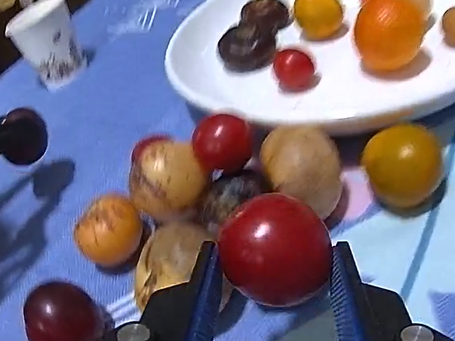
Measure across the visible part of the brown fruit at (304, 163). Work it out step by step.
True span ~ 4.1 cm
Edge pixels: (264, 140), (342, 186)
Apparent span = sqrt((342 - 264)**2 + (186 - 140)**2) = 91 px
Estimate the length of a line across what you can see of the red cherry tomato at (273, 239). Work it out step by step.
True span ~ 3.3 cm
Edge pixels: (266, 194), (284, 306)
Apparent span = sqrt((284 - 266)**2 + (306 - 194)**2) = 113 px
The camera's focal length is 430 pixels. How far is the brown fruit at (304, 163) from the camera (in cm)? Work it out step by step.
Depth = focal length * true span / apparent span = 430 * 4.1 / 91 = 19.4 cm
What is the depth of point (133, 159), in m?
0.238
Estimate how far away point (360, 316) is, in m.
0.084
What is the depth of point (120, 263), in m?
0.216
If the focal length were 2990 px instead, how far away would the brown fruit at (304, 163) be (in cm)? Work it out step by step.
Depth = focal length * true span / apparent span = 2990 * 4.1 / 91 = 134.7 cm
